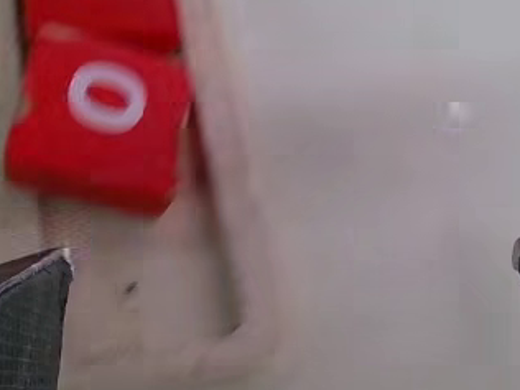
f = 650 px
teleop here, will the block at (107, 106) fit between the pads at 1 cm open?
No.
